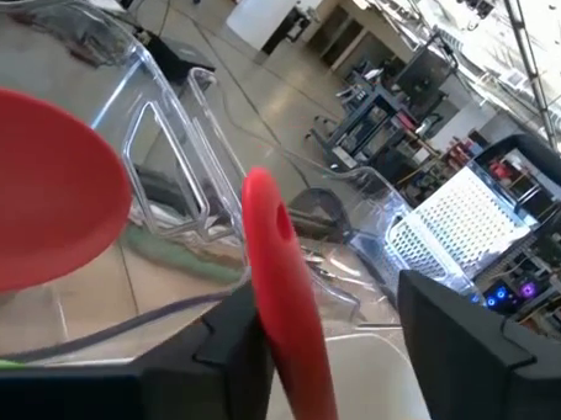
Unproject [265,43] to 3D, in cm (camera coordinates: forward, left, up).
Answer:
(582.9, 20.8, 241.0)

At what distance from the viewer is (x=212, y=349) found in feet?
0.212

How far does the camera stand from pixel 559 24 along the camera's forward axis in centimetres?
372.2

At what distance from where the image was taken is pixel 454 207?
1.488 ft

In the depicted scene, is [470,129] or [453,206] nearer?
[453,206]

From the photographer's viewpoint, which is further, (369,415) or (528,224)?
(528,224)

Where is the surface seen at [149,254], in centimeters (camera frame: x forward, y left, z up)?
(25.7, 8.2, -2.8)

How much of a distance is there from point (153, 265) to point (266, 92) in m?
4.441

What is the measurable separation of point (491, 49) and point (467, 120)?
0.796 m

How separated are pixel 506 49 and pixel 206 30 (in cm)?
340.8

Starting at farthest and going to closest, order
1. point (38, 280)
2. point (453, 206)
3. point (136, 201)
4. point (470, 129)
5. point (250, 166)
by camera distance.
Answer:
point (470, 129)
point (250, 166)
point (453, 206)
point (136, 201)
point (38, 280)

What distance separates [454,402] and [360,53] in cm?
567.2

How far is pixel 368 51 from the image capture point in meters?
5.207

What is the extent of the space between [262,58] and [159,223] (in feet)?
18.953

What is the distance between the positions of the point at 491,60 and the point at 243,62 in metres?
2.850

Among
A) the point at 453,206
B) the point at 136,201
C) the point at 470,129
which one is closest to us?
the point at 136,201

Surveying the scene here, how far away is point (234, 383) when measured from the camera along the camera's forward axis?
64mm

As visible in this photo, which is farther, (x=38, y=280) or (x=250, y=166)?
(x=250, y=166)

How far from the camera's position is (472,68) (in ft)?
14.674

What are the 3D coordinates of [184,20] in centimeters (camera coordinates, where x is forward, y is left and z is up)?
(436.8, 102.8, 204.0)

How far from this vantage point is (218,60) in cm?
412.6

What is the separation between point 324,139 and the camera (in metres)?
4.415

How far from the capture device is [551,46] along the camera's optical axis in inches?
153.78
